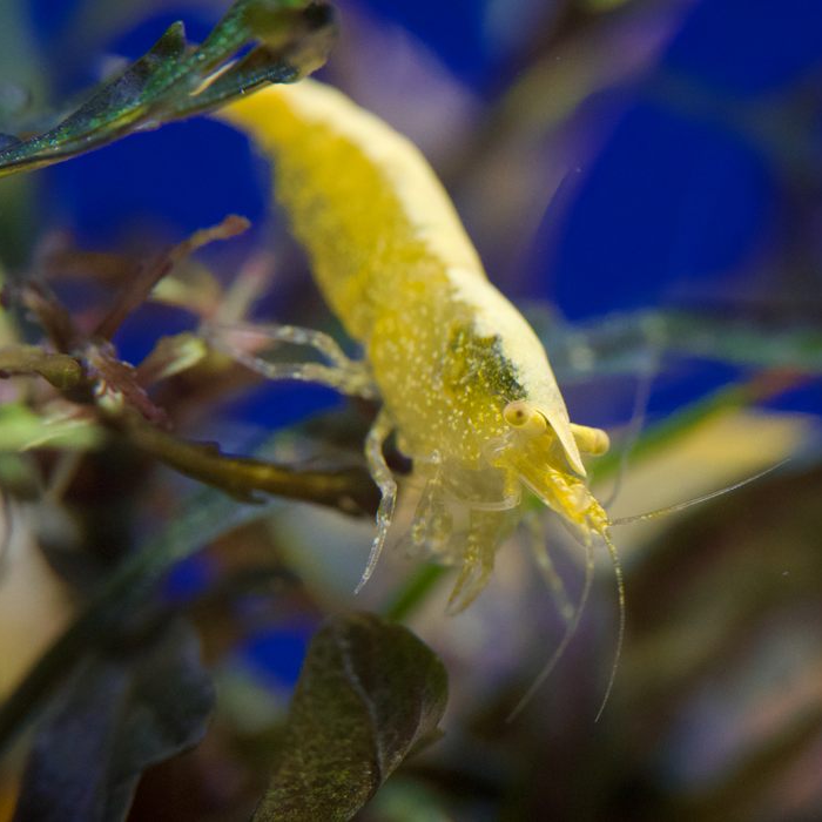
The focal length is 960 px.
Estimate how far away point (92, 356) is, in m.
0.022
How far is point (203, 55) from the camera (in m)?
0.020
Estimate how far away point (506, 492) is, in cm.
2.6
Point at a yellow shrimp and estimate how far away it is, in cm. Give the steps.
Position in the image: (418, 336)
Endpoints: (285, 89), (620, 645)
Apparent size = √((620 - 285)² + (645 - 89)²) = 649 px
Actual size ≈ 1.9 cm
Distance from the camera = focal length · actual size / apparent size = 960 · 1.9 / 649 = 2.8 cm
